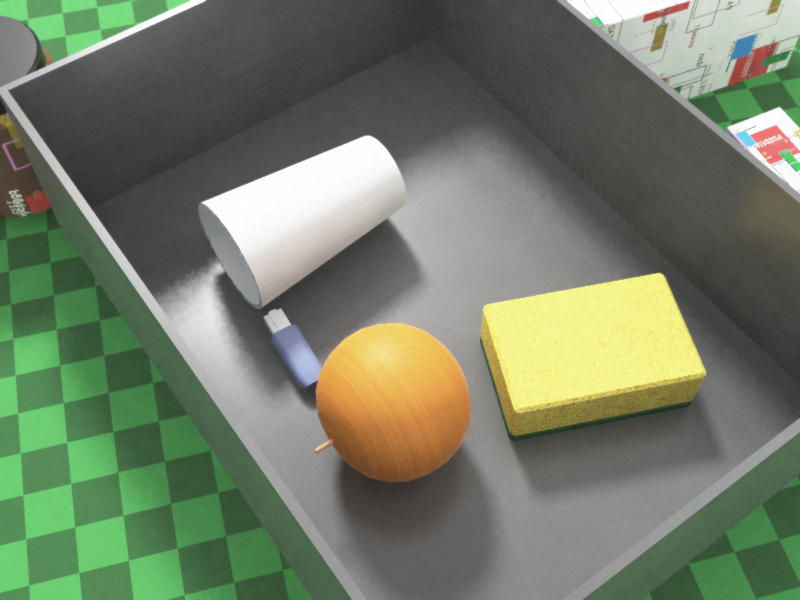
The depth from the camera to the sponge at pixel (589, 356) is 558 mm.
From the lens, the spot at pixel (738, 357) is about 600 mm away.
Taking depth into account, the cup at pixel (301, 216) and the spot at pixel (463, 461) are 165 mm apart.
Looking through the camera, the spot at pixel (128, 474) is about 564 mm away.
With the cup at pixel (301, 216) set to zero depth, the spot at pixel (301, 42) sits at 91 mm.
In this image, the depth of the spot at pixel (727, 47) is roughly 688 mm.
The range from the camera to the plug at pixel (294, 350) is 589 mm.
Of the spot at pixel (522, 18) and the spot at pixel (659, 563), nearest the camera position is the spot at pixel (659, 563).
